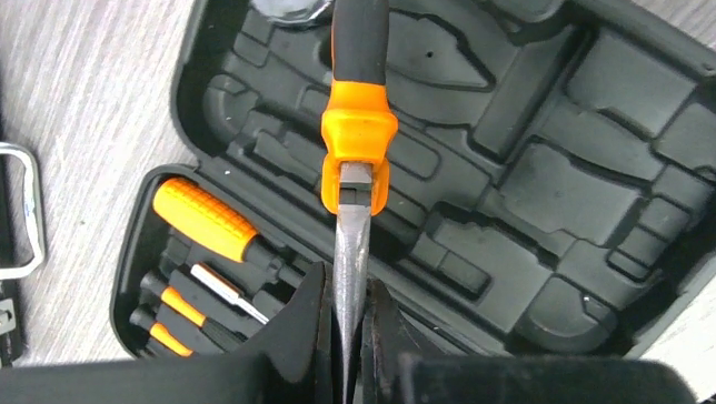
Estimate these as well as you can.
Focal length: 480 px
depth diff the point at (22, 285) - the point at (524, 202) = 18.9 cm
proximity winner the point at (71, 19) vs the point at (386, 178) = the point at (386, 178)
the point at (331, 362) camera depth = 10.0 cm
